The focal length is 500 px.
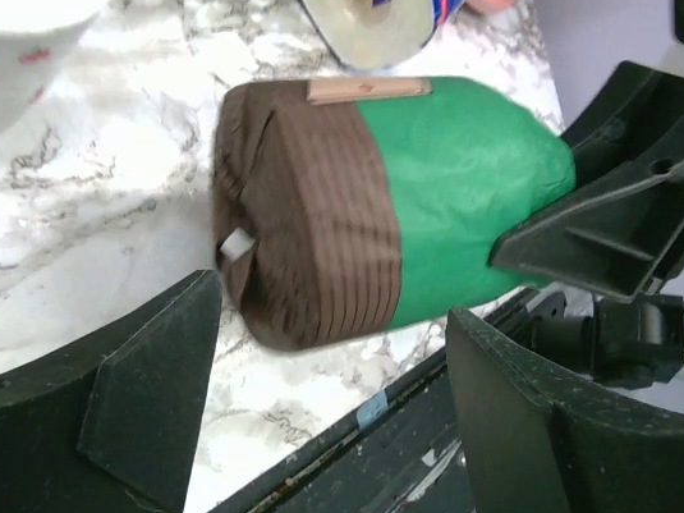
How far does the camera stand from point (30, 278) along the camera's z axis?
234 mm

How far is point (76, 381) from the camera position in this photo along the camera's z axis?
0.077 m

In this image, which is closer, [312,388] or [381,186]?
[381,186]

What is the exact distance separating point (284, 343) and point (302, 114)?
0.276 feet

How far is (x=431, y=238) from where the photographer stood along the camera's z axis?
188 mm

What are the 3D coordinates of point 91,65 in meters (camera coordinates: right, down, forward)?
(-0.134, -0.102, 0.268)

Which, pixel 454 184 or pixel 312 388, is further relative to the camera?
pixel 312 388

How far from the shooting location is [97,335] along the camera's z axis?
4.01 inches

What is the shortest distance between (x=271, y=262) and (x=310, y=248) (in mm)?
22

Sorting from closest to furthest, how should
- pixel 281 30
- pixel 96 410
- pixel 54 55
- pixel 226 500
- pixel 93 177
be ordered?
pixel 96 410 < pixel 54 55 < pixel 93 177 < pixel 226 500 < pixel 281 30

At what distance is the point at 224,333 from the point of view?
0.300 meters

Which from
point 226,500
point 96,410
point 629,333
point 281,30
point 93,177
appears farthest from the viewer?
point 629,333

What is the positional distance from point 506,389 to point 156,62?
28.3 centimetres

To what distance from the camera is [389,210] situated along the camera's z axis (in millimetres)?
178

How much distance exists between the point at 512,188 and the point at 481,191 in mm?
17

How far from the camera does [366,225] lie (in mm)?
174

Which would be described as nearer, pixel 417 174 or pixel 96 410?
pixel 96 410

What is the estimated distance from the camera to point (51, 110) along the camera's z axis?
0.251 meters

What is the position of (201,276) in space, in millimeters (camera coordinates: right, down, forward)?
(-41, 6, 146)

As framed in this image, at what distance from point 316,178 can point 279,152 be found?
0.63 inches

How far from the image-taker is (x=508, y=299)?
539 mm

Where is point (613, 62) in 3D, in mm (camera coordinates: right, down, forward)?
(384, -275, 694)

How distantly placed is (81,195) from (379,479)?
0.278m
